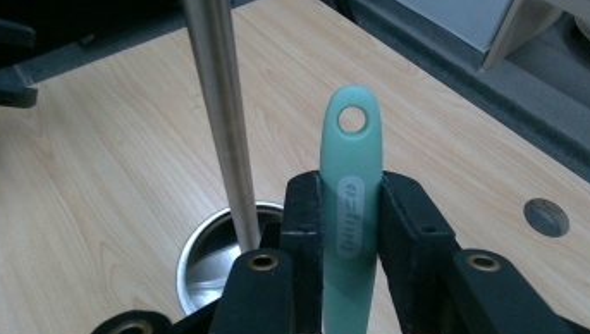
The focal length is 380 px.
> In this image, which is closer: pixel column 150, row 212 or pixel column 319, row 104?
pixel column 150, row 212
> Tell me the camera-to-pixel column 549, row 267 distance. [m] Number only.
0.358
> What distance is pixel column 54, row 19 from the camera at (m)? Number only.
1.400
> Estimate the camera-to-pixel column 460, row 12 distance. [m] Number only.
1.445
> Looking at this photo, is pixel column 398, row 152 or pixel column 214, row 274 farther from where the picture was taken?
pixel column 398, row 152
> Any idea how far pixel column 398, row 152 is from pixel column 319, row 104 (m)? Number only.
0.125
